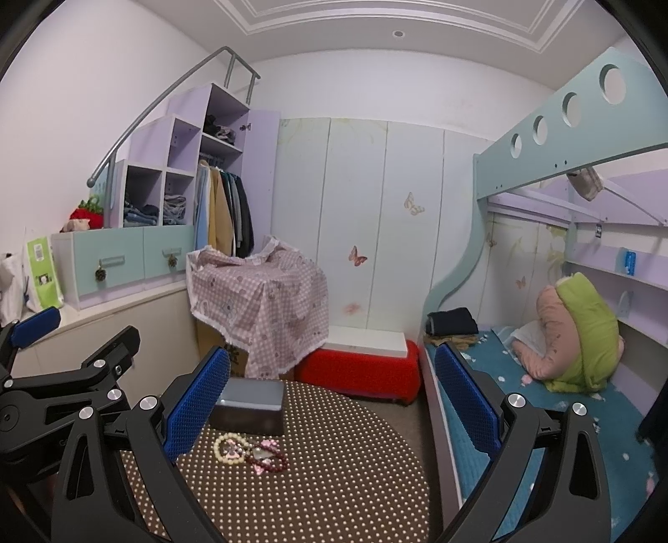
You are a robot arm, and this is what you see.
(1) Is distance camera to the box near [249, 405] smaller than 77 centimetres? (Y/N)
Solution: Y
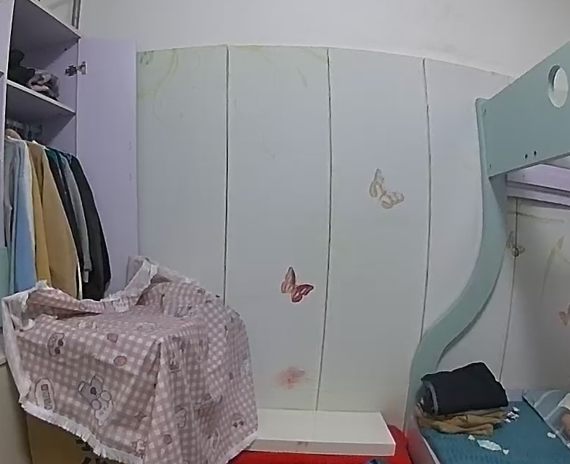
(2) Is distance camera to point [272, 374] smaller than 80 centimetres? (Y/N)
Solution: N
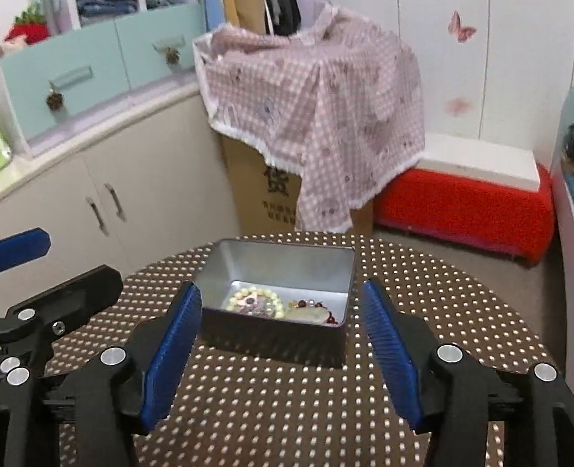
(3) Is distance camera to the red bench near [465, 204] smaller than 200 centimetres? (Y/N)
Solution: Y
